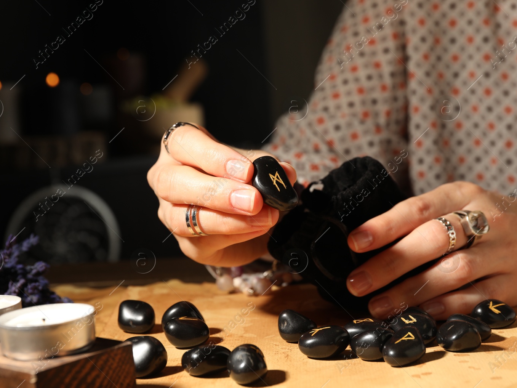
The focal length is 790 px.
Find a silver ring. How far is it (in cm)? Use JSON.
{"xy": [449, 234], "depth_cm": 41.7}
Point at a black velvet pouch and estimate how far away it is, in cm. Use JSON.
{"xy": [332, 228], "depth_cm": 40.2}
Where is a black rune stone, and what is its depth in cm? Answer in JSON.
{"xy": [273, 183], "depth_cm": 38.3}
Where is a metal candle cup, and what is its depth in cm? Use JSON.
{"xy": [47, 331], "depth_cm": 31.5}
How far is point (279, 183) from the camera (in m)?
0.384
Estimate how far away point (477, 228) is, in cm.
42.4
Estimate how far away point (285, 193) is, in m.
0.379
